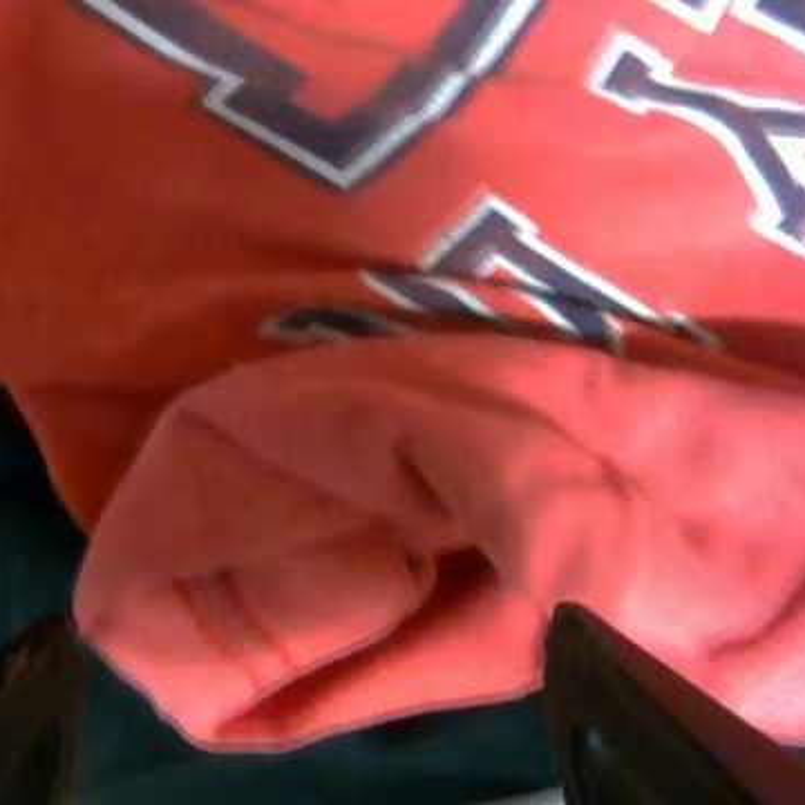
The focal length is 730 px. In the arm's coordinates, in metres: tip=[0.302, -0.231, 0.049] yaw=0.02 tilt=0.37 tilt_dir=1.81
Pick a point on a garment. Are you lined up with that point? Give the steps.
Garment: pixel (59, 200)
Going straight down, the gripper lands at: (318, 614)
Error right in the picture ≈ -0.048 m
Error up in the picture ≈ 0.068 m
Picture right, in the arm's axes = (cos(yaw), sin(yaw)) = (cos(0.02), sin(0.02)) = (1.000, 0.020)
Picture up, in the arm's axes = (-sin(yaw), cos(yaw)) = (-0.020, 1.000)
Move = error right * picture right + error up * picture up = -0.048 * (1.000, 0.020) + 0.068 * (-0.020, 1.000) = (-0.049, 0.067) m
Goal = tip + move = (0.302, -0.231) + (-0.049, 0.067) = (0.253, -0.164) m
Length of the move = sqrt((-0.049)^2 + 0.067^2) = 0.083 m
Lined up (within 0.02 m)? 0.083 >= 0.02, so no
